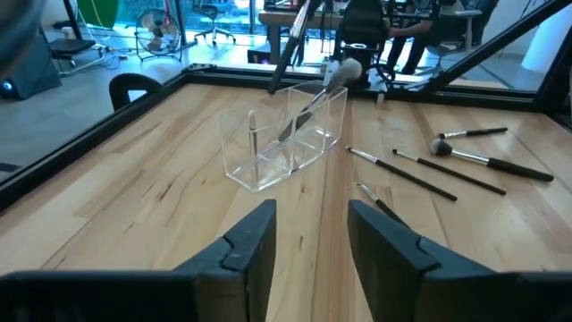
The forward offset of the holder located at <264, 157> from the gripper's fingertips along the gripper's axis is 27.4 cm.
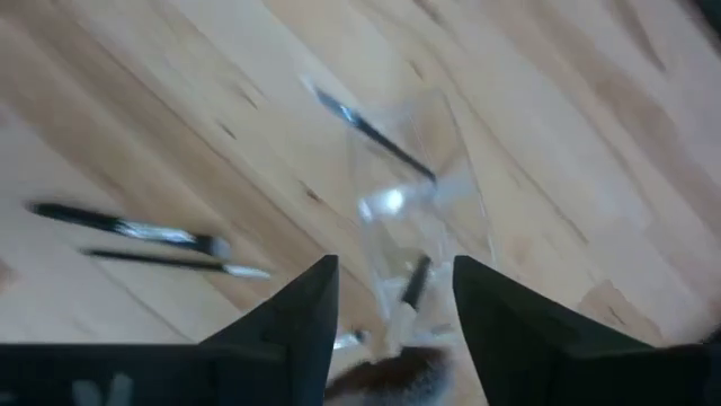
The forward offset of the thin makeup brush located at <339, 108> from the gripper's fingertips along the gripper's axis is 17.7 cm.
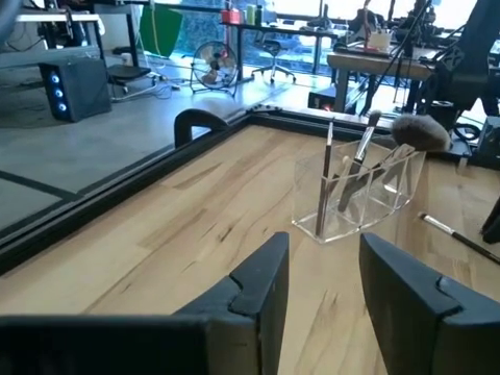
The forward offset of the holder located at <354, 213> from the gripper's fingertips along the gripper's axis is 27.1 cm.
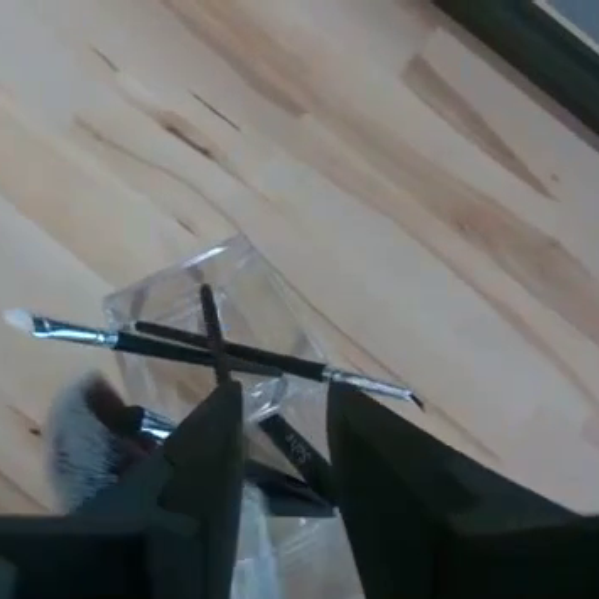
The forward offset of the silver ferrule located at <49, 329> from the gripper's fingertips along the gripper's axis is 14.1 cm.
